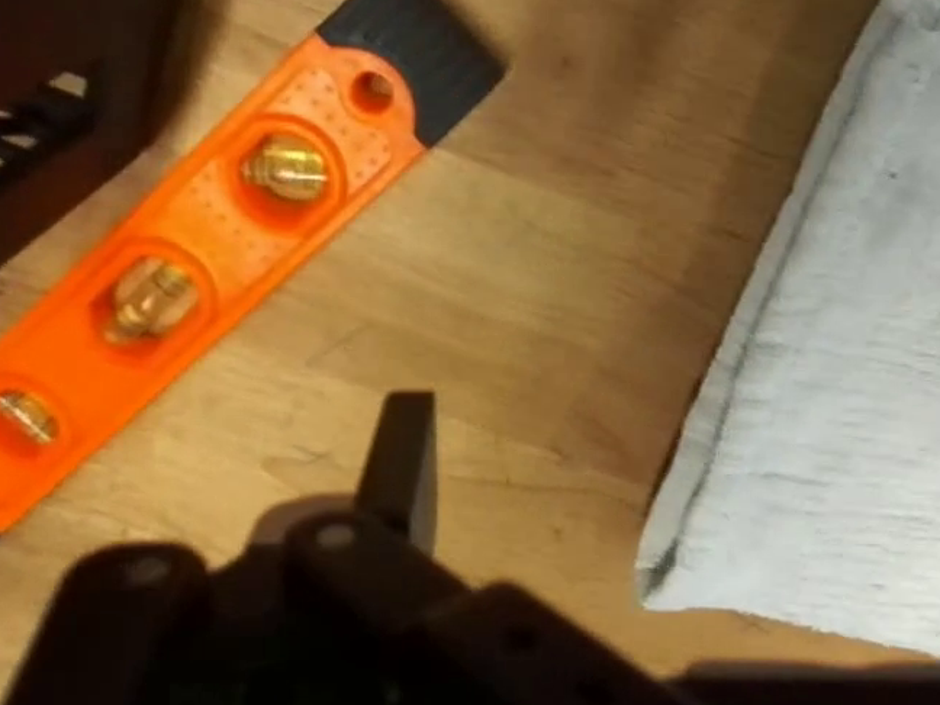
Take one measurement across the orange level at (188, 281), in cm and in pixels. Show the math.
Real size ≈ 3.9 cm
Edges: (128, 218), (230, 326)
Apparent size = √((230 − 128)² + (326 − 218)²) = 149 px
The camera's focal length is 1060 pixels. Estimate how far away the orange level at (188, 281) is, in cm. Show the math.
Depth = focal length × real size / apparent size = 1060 × 3.9 / 149 = 27.7 cm
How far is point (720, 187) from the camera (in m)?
0.283
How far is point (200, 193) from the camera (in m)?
0.277
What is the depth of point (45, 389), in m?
0.302
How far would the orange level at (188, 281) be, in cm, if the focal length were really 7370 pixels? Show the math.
Depth = focal length × real size / apparent size = 7370 × 3.9 / 149 = 192.9 cm
